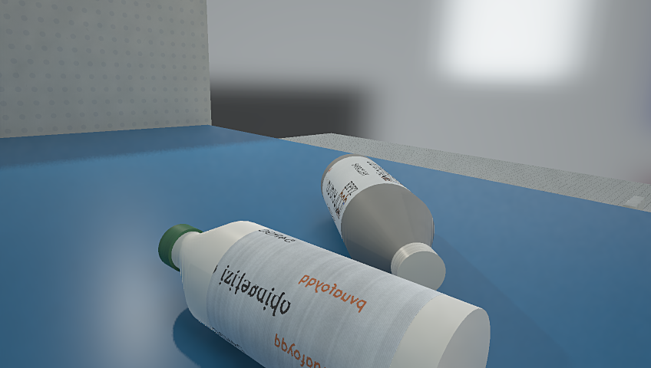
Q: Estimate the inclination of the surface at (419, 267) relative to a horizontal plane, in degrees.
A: 90
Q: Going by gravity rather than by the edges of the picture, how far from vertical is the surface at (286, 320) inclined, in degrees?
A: 26
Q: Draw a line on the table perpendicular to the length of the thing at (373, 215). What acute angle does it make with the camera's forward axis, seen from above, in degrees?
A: 82
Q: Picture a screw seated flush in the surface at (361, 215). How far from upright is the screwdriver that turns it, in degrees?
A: 58
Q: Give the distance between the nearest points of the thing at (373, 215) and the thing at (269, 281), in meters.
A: 0.030
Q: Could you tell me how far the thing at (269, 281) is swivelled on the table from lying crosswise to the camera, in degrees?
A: 41
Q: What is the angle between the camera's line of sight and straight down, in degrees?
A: 76
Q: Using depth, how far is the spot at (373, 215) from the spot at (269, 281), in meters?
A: 0.117
